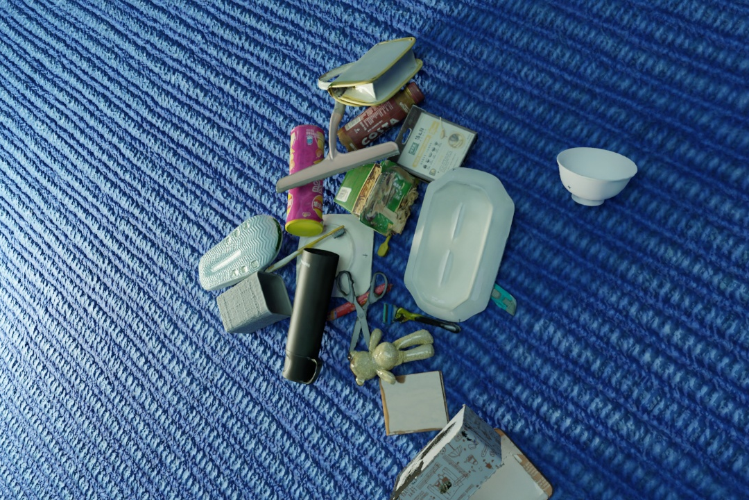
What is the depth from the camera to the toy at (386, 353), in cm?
111.9
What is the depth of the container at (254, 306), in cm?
124.5
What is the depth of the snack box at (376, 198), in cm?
114.6
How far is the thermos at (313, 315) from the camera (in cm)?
116.6
